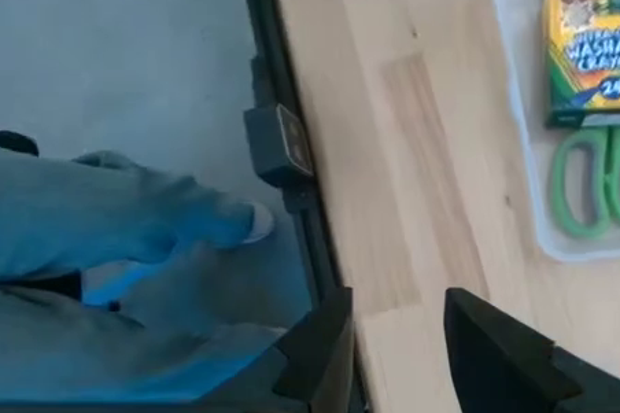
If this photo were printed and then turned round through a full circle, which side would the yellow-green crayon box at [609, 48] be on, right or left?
right

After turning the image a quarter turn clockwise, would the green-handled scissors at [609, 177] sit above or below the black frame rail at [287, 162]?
below

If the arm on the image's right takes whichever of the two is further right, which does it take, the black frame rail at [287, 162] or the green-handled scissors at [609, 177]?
the green-handled scissors

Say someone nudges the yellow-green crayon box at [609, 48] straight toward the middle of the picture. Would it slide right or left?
left

